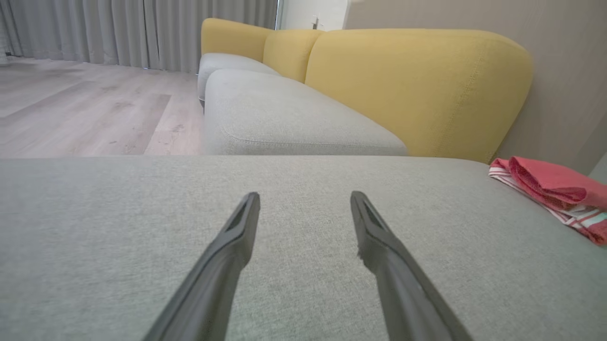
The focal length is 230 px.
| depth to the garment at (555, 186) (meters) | 0.331 |
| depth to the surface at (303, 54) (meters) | 1.494 |
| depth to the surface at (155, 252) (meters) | 0.151 |
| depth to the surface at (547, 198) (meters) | 0.340 |
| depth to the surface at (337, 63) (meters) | 1.135 |
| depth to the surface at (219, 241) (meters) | 0.076 |
